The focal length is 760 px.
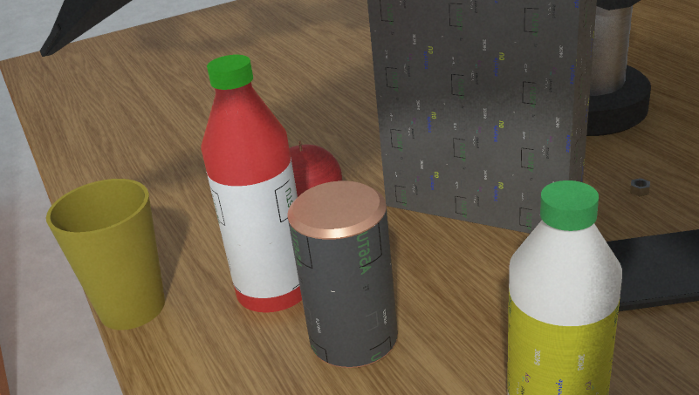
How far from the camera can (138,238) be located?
22.22 inches

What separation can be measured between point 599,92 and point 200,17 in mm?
708

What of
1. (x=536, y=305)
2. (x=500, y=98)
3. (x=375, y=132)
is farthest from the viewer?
(x=375, y=132)

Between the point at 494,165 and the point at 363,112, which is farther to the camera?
the point at 363,112

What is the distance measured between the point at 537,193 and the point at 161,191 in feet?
1.254

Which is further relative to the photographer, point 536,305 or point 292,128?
point 292,128

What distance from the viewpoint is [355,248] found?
483 mm

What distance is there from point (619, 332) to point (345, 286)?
20.7 centimetres

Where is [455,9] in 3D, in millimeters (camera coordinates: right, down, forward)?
(80, -143, 577)

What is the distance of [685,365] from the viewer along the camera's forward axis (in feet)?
1.682

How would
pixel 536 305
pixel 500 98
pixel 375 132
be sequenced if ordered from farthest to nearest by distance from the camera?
pixel 375 132
pixel 500 98
pixel 536 305

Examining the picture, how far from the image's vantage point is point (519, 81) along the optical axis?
0.584 m

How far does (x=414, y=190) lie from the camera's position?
0.688 metres

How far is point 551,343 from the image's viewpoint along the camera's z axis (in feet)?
1.406

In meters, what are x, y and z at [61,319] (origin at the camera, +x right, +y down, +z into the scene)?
(-0.618, 0.262, 1.624)

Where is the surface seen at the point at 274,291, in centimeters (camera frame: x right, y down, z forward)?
(-5.9, 7.4, 59.2)

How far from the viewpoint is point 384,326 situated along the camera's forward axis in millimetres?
530

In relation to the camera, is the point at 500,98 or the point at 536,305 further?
the point at 500,98

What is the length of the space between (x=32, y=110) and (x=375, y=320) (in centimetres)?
66.9

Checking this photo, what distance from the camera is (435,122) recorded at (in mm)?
639

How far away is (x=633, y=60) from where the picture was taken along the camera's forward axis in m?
0.931

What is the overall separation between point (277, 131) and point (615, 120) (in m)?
0.397

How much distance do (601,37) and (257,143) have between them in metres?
0.402
